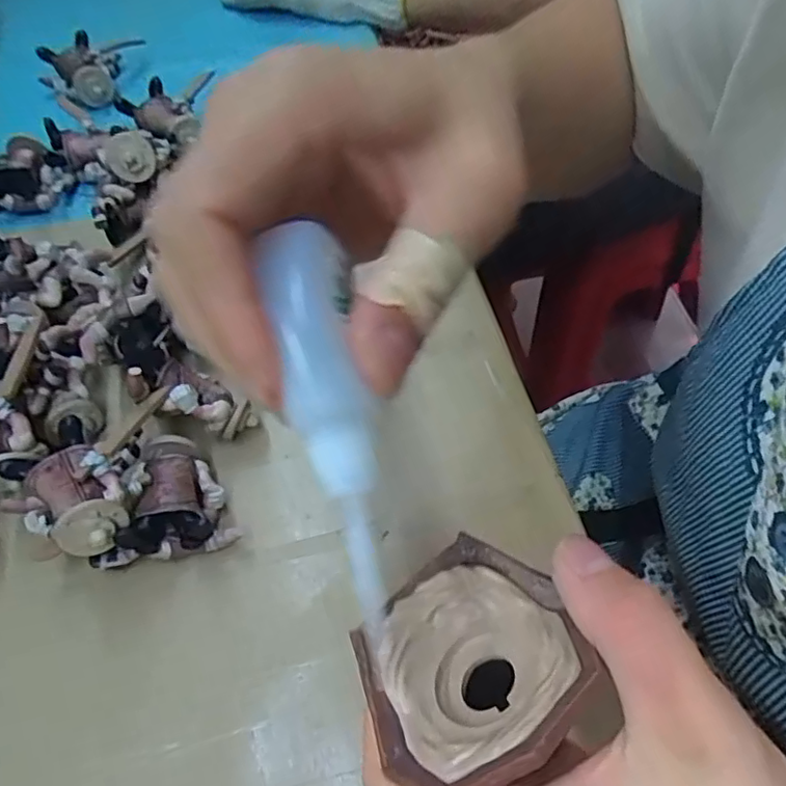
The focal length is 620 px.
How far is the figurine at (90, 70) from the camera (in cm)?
47.5
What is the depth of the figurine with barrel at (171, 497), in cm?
28.1
